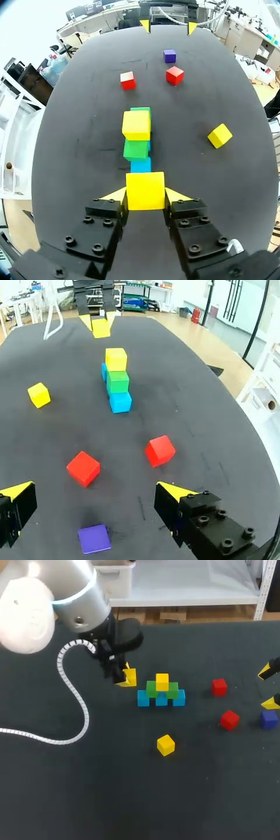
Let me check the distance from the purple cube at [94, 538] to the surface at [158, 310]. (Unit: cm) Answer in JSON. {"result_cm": 485.6}
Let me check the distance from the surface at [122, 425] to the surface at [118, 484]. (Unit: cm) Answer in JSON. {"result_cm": 10.1}
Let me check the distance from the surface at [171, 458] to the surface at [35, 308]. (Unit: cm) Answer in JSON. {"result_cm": 302.6}
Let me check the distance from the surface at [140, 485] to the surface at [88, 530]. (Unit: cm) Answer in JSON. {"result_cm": 9.6}
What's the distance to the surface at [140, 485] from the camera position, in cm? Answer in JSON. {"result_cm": 21.8}
